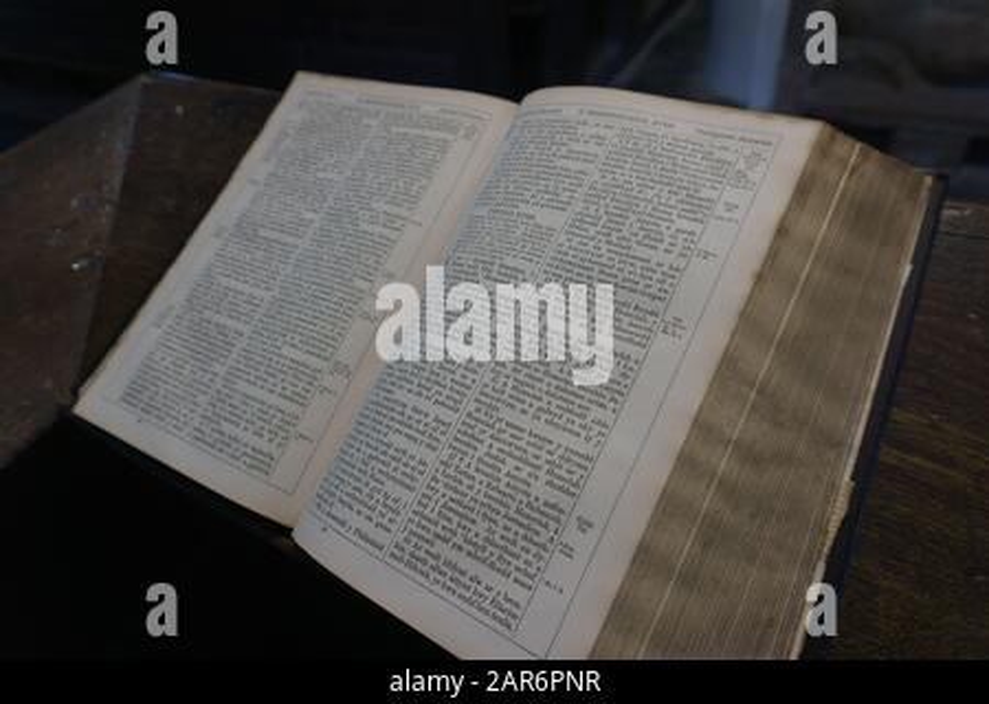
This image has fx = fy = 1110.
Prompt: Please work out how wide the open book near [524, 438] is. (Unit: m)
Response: I'd estimate 0.399 meters.

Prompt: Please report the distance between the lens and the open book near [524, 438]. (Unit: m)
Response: That's 0.562 meters.

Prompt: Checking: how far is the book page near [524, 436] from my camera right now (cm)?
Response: 56.2 centimeters from the camera.

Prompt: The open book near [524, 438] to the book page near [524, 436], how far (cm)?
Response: Just about 0.1 centimeters.

